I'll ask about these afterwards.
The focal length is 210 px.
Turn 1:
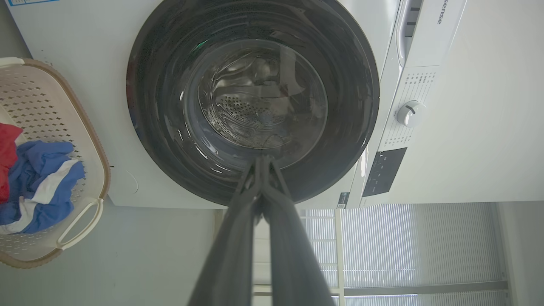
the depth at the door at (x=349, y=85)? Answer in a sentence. It's 41 centimeters away.
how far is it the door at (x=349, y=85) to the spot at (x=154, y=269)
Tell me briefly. Roughly 105 centimeters.
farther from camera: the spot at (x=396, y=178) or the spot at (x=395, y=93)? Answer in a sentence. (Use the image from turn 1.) That's the spot at (x=396, y=178).
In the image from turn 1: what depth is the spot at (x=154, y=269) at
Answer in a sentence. It's about 90 centimeters away.
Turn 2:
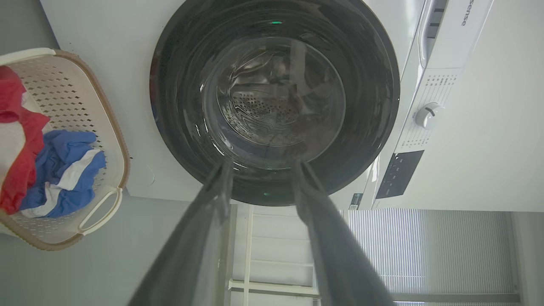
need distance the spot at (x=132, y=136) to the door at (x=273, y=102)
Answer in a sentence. I get 37 centimeters.
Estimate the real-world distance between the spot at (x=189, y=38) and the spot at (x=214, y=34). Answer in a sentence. It comes to 5 centimeters.
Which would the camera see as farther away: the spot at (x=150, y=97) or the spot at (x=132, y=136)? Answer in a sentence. The spot at (x=132, y=136) is further away.
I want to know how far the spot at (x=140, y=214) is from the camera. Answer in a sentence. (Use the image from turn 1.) That's 81 centimeters.
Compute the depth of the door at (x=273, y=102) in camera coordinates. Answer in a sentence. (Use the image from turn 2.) I'd estimate 50 centimeters.
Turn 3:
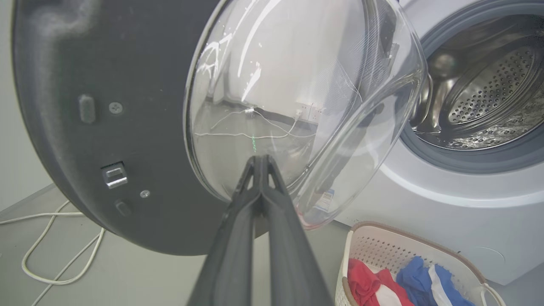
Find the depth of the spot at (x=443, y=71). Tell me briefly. About 68 centimeters.
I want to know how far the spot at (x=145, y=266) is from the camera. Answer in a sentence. The spot at (x=145, y=266) sits about 55 centimeters away.
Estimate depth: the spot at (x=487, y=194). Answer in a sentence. It's roughly 46 centimeters from the lens.
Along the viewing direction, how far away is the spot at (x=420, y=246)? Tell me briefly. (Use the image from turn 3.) Approximately 51 centimeters.
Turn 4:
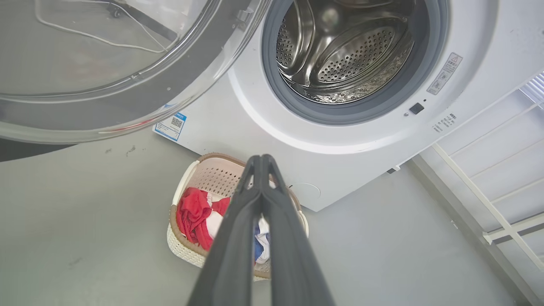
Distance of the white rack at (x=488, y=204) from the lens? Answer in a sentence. Its depth is about 140 centimeters.
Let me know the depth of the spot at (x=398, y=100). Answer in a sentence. It's about 46 centimeters away.
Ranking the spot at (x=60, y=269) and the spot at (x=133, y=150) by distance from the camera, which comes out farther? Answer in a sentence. That's the spot at (x=133, y=150).
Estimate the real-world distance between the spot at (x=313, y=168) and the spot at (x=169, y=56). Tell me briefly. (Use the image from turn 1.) Estimated: 38 centimeters.
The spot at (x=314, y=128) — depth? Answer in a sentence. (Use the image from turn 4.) The depth is 54 centimeters.
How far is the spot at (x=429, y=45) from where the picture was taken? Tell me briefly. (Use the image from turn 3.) Close to 38 centimeters.
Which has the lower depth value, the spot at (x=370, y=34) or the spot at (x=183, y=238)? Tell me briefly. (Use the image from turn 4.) Looks like the spot at (x=183, y=238).
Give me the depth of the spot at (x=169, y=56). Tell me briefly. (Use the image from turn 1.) 37 centimeters or so.
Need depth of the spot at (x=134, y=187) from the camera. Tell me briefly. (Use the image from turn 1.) 59 centimeters from the camera.
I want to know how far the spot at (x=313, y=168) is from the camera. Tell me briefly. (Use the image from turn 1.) Close to 50 centimeters.
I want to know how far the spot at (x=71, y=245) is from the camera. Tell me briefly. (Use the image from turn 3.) Roughly 58 centimeters from the viewpoint.
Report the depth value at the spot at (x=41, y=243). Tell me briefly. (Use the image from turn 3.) Roughly 57 centimeters from the viewpoint.
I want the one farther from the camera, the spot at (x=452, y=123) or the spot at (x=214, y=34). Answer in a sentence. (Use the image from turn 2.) My answer is the spot at (x=452, y=123).
